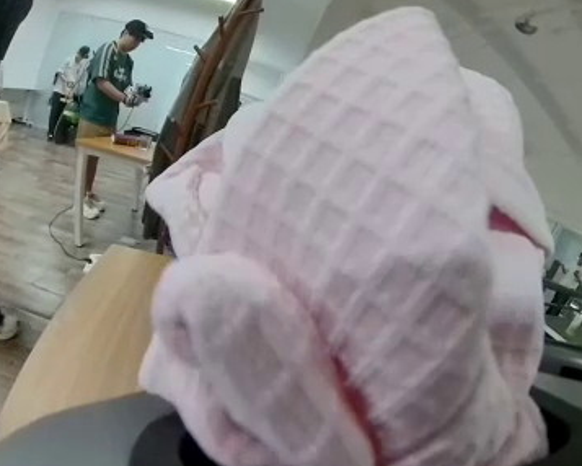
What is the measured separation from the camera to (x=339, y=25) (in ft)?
5.466

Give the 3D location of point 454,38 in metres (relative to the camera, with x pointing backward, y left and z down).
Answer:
(-2.571, -2.111, -3.024)

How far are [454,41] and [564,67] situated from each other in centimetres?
167.7

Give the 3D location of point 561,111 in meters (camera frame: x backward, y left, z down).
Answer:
(-2.198, -4.186, -2.243)

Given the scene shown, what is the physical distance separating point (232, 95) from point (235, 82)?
0.053m

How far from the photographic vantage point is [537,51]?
166.0 cm

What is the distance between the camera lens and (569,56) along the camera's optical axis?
1.305 meters

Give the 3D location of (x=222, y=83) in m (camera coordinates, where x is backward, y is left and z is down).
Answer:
(-0.910, 0.289, -0.559)

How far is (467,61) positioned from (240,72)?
4.136 meters

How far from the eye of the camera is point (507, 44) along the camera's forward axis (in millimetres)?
1949

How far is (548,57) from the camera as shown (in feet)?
5.239

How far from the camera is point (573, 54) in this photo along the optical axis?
1.246m

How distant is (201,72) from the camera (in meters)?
0.864

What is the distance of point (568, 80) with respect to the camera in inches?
63.52

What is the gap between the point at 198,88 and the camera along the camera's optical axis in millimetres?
882
